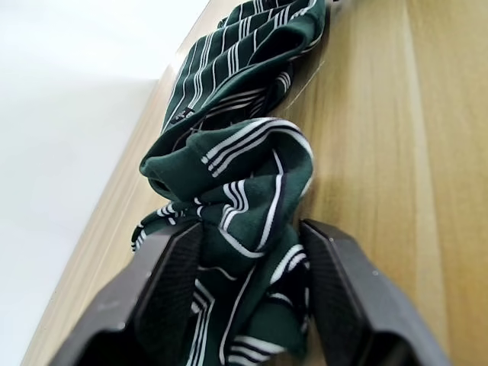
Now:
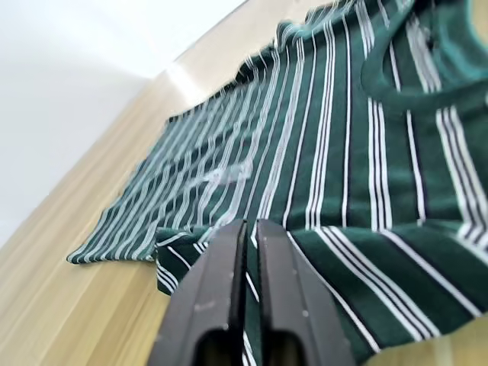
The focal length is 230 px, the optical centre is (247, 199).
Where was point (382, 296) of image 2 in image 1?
moved
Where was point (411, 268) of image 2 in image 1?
on the gripper
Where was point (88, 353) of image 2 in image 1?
out of view
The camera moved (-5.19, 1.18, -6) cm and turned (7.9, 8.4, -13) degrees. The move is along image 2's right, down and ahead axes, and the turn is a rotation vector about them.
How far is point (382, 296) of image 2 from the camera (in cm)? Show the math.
Match in image 1: it moved, so can't triangulate
Depth ≈ 7.1 cm
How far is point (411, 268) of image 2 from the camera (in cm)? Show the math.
Match in image 1: it moves with the camera, so can't triangulate
Depth ≈ 6.8 cm
